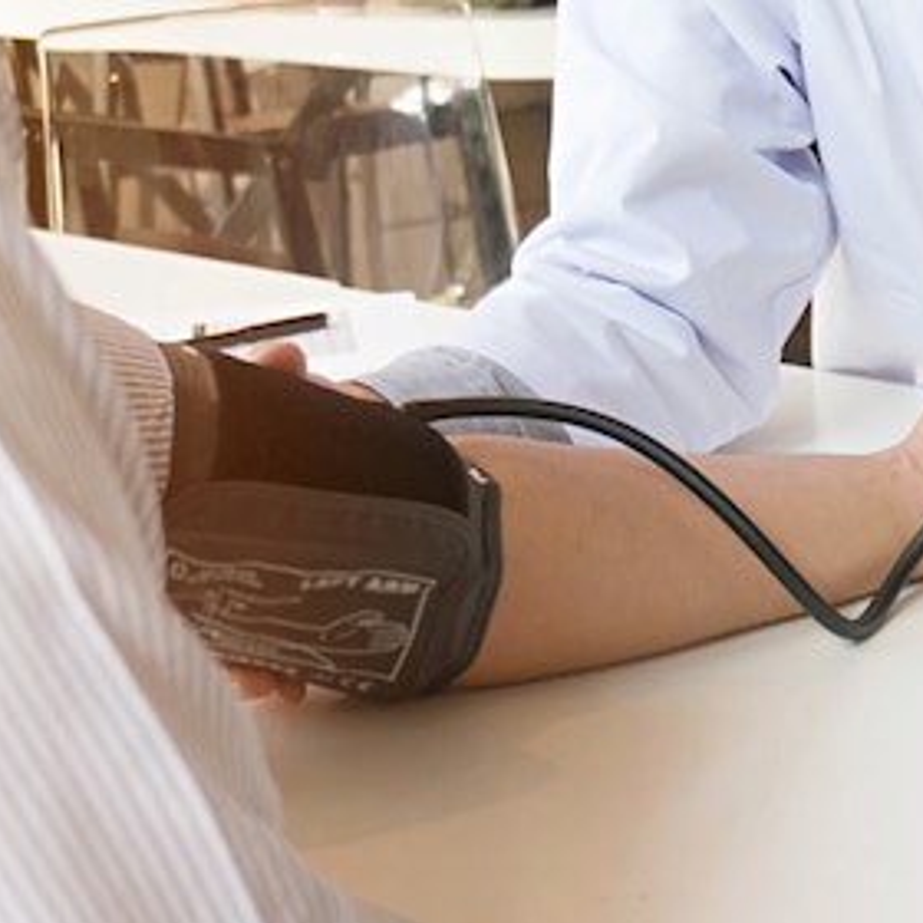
**Question:** Find the true width of the blood pressure cuff at x=324, y=532. Answer in a sentence.
**Answer:** The real-world width of the blood pressure cuff at x=324, y=532 is close to 0.13 m.

**Question:** What depth would a depth sensor at the camera report for the blood pressure cuff at x=324, y=532? Answer in a sentence.
**Answer:** Looking through the camera, the blood pressure cuff at x=324, y=532 is about 1.74 m away.

